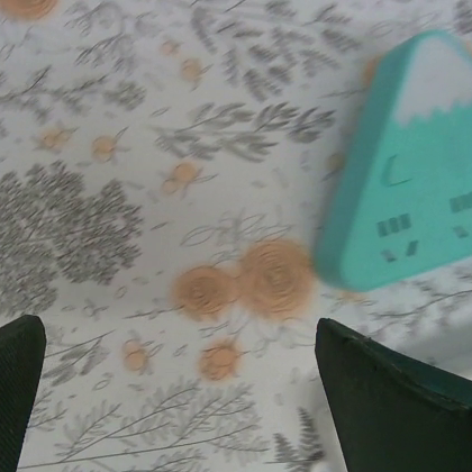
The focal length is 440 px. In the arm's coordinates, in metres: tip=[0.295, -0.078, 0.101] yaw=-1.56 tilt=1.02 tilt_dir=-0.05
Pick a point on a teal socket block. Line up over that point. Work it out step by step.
Teal socket block: pixel (432, 180)
Where the gripper would land: (165, 330)
Gap right in the picture ≈ 0.132 m
Gap up in the picture ≈ 0.074 m
Picture right, in the arm's axes = (cos(yaw), sin(yaw)) = (cos(-1.56), sin(-1.56)) = (0.011, -1.000)
Picture up, in the arm's axes = (-sin(yaw), cos(yaw)) = (1.000, 0.011)
Move = gap right × picture right + gap up × picture up = 0.132 × (0.011, -1.000) + 0.074 × (1.000, 0.011) = (0.075, -0.131) m
Goal = tip + move = (0.295, -0.078) + (0.075, -0.131) = (0.370, -0.209) m
Distance to move = √(0.075² + (-0.131)²) = 0.151 m
Lined up before the move (within 0.02 m)? 0.151 ≥ 0.02, so no
